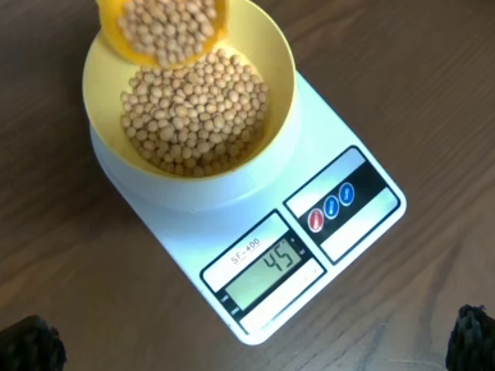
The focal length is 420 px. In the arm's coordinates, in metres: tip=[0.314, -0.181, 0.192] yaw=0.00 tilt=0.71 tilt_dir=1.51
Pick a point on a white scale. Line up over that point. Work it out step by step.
White scale: at (340, 128)
Where the gripper would land: (239, 313)
Offset right in the image ≈ 0.070 m
Offset up in the image ≈ 0.128 m
Image right, in the arm's axes = (cos(yaw), sin(yaw)) = (cos(0.00), sin(0.00)) = (1.000, 0.000)
Image up, in the arm's axes = (-sin(yaw), cos(yaw)) = (0.000, 1.000)
Move = offset right · image right + offset up · image up = 0.070 · (1.000, 0.000) + 0.128 · (0.000, 1.000) = (0.070, 0.128) m
Target = tip + move = (0.314, -0.181) + (0.070, 0.128) = (0.384, -0.053) m
Distance to move = √(0.070² + 0.128²) = 0.146 m
Lined up before the move (within 0.02 m)? 0.146 ≥ 0.02, so no
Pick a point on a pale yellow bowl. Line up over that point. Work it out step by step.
Pale yellow bowl: at (275, 62)
Where the gripper would land: (239, 313)
Offset right in the image ≈ 0.018 m
Offset up in the image ≈ 0.149 m
Image right, in the arm's axes = (cos(yaw), sin(yaw)) = (cos(0.00), sin(0.00)) = (1.000, 0.000)
Image up, in the arm's axes = (-sin(yaw), cos(yaw)) = (0.000, 1.000)
Move = offset right · image right + offset up · image up = 0.018 · (1.000, 0.000) + 0.149 · (0.000, 1.000) = (0.018, 0.149) m
Target = tip + move = (0.314, -0.181) + (0.018, 0.149) = (0.332, -0.032) m
Distance to move = √(0.018² + 0.149²) = 0.150 m
Lined up before the move (within 0.02 m)? 0.150 ≥ 0.02, so no
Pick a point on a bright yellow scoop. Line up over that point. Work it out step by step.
Bright yellow scoop: at (164, 10)
Where the gripper would land: (239, 313)
Offset right in the image ≈ -0.048 m
Offset up in the image ≈ 0.172 m
Image right, in the arm's axes = (cos(yaw), sin(yaw)) = (cos(0.00), sin(0.00)) = (1.000, 0.000)
Image up, in the arm's axes = (-sin(yaw), cos(yaw)) = (0.000, 1.000)
Move = offset right · image right + offset up · image up = -0.048 · (1.000, 0.000) + 0.172 · (0.000, 1.000) = (-0.048, 0.172) m
Target = tip + move = (0.314, -0.181) + (-0.048, 0.172) = (0.266, -0.009) m
Distance to move = √((-0.048)² + 0.172²) = 0.179 m
Lined up before the move (within 0.02 m)? 0.179 ≥ 0.02, so no
